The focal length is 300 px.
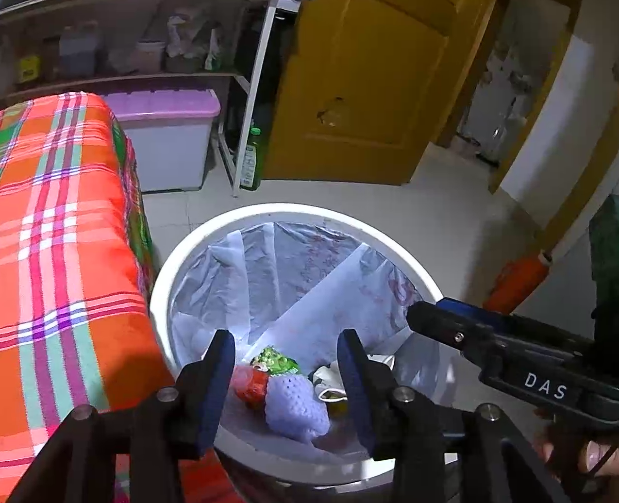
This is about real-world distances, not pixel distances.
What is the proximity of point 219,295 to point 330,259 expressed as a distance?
123mm

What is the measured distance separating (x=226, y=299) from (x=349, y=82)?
3.247 ft

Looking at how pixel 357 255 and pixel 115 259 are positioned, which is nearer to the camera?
pixel 115 259

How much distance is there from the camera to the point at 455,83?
3.708 ft

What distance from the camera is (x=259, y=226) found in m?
0.280

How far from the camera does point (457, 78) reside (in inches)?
43.72

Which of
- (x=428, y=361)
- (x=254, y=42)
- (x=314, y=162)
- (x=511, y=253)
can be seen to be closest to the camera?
(x=428, y=361)

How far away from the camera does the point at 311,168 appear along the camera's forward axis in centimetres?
120.4

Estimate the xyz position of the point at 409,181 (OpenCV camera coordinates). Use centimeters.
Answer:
(54.7, -38.3, 154.0)

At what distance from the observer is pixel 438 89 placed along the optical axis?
3.708 ft

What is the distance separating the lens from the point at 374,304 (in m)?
0.313

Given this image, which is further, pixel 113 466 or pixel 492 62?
pixel 492 62

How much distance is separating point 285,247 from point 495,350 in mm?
234

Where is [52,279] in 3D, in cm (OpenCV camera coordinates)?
(-13.4, 1.4, 11.3)

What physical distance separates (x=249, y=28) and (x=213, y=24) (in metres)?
0.159

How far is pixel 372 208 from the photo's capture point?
1262 mm

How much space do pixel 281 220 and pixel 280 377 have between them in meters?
0.155

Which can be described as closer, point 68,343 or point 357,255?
point 68,343

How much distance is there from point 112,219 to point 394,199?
53.35 inches

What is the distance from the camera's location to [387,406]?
75 millimetres

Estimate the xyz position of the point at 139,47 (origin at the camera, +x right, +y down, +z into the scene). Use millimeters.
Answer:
(-570, -717, 725)

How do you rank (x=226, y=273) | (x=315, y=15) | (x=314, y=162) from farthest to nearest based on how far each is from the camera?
(x=314, y=162) > (x=315, y=15) > (x=226, y=273)

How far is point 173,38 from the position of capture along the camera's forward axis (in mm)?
734
